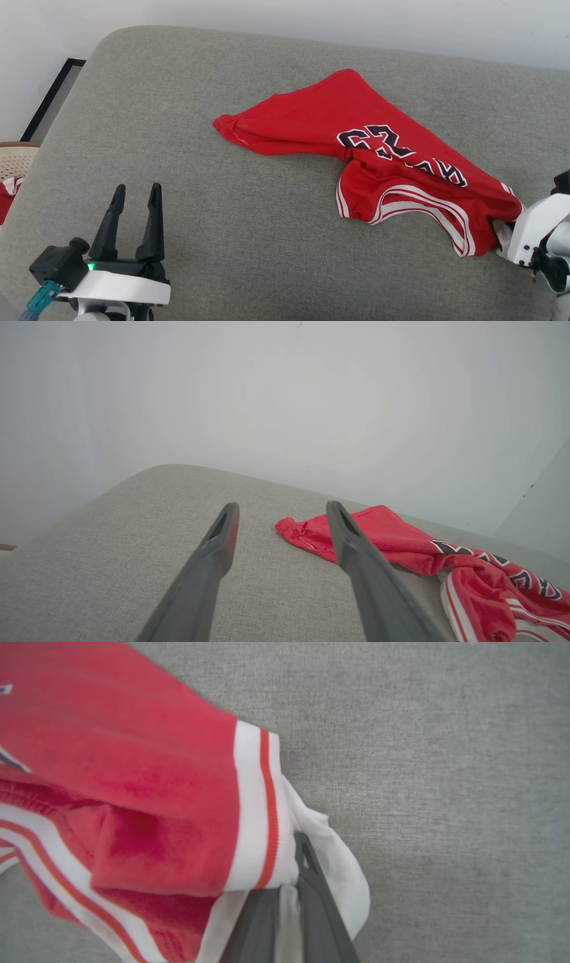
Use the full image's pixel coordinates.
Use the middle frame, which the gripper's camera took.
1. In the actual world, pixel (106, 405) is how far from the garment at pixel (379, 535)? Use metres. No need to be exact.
Roughly 0.70 m
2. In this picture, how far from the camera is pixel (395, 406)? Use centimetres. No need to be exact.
Roughly 55 cm
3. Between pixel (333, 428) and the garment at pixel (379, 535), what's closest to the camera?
The garment at pixel (379, 535)
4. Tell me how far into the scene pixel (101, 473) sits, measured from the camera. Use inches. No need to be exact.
Roughly 25 in
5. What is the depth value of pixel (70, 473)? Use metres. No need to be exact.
Roughly 0.63 m
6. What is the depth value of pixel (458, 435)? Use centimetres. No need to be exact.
Roughly 58 cm
